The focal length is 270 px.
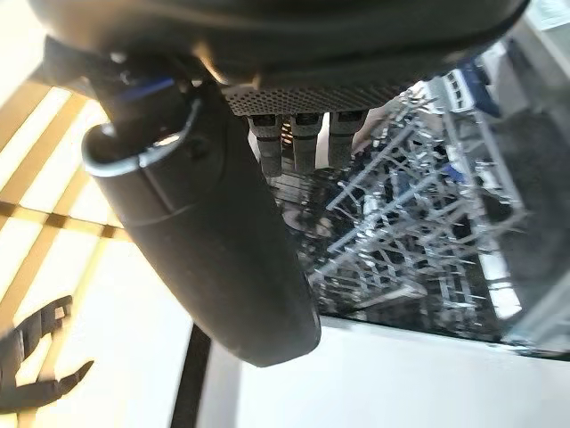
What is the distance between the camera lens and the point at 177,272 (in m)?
0.062

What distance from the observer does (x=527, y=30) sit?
24.9 cm

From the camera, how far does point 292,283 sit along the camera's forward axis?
2.93 inches

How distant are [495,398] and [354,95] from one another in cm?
59.3

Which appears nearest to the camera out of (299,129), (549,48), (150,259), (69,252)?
(150,259)

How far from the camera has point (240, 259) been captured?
0.204ft

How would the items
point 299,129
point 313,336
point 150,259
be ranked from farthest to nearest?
1. point 299,129
2. point 313,336
3. point 150,259

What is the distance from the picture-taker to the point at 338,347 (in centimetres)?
38.5

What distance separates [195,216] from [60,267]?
1.086 meters

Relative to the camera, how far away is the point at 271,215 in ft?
0.216

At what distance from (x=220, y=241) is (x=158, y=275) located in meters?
0.020

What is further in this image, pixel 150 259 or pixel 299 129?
pixel 299 129

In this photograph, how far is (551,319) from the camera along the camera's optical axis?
0.331 meters

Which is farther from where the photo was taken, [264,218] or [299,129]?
[299,129]

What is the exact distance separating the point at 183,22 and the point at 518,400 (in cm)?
68.0

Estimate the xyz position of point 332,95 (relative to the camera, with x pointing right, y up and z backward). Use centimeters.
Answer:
(1.3, 3.5, -7.4)

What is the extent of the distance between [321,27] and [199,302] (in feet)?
0.206

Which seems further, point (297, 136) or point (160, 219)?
point (297, 136)

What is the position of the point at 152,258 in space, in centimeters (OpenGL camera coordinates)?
(-3.0, -0.8, -6.1)

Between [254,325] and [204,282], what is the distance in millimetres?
21

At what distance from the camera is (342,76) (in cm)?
5.3

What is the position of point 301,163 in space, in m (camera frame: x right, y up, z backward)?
(0.010, 0.037, -0.166)

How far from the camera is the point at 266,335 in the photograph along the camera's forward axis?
0.078 metres
